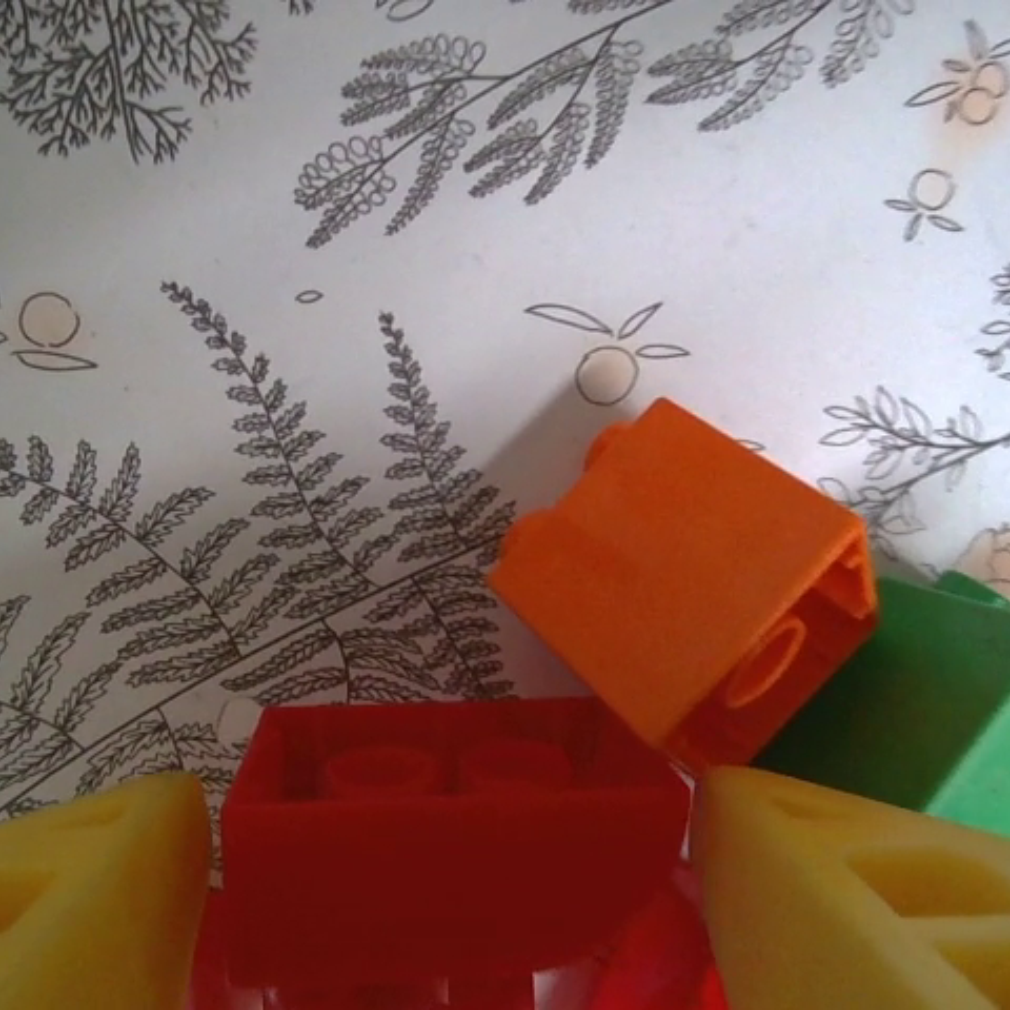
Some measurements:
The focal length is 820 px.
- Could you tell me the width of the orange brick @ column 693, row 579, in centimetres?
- 3.9 centimetres
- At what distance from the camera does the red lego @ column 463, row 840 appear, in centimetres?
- 7.8 centimetres
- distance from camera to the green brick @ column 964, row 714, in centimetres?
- 8.8 centimetres
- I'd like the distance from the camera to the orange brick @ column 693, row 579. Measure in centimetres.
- 8.7 centimetres
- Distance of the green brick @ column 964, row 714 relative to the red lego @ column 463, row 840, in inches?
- 2.2 inches
